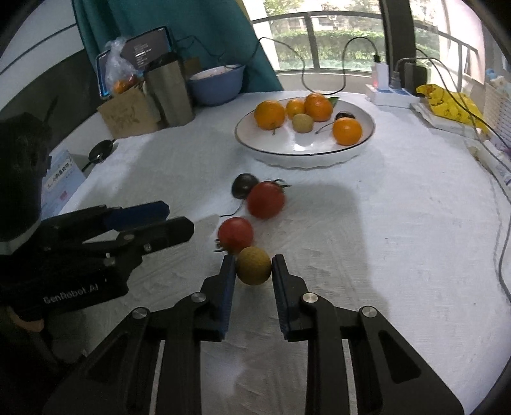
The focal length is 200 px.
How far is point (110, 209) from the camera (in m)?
0.137
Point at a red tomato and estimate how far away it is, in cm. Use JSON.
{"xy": [235, 232], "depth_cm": 14.3}
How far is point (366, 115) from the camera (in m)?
0.203
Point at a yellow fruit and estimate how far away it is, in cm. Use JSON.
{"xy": [270, 113], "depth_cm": 24.2}
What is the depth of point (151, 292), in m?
0.143
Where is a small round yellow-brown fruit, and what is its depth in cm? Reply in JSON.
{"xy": [252, 264], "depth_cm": 11.6}
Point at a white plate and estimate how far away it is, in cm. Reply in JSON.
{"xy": [311, 156], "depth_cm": 16.6}
